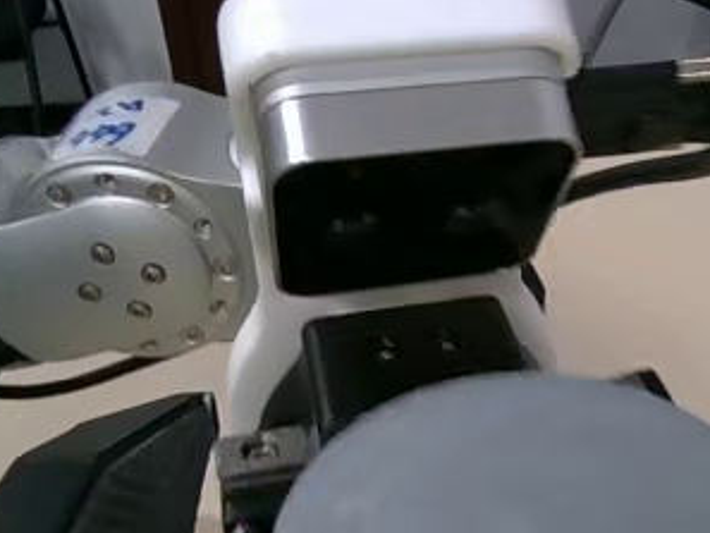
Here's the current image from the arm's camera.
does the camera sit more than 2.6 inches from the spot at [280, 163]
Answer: yes
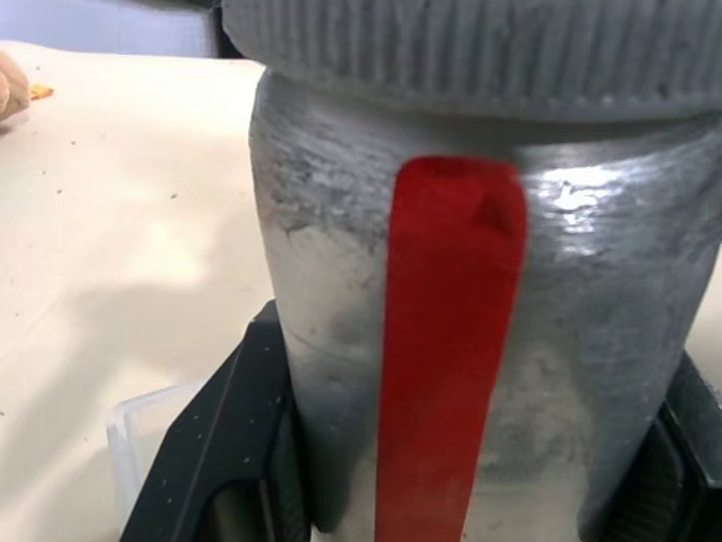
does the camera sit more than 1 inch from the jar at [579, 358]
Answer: yes
